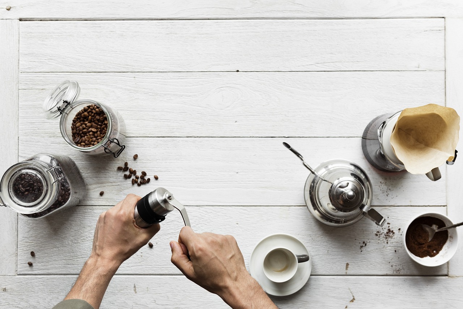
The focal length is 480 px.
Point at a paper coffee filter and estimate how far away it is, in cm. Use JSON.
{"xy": [425, 137], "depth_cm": 99.3}
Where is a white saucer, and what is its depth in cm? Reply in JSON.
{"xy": [261, 256], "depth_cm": 109.1}
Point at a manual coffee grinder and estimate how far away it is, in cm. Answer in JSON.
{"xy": [157, 208], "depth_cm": 87.8}
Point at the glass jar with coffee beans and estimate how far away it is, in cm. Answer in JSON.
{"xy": [86, 121], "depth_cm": 106.1}
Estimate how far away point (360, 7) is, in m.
1.123
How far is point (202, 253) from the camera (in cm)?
89.2
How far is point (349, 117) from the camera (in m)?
1.117
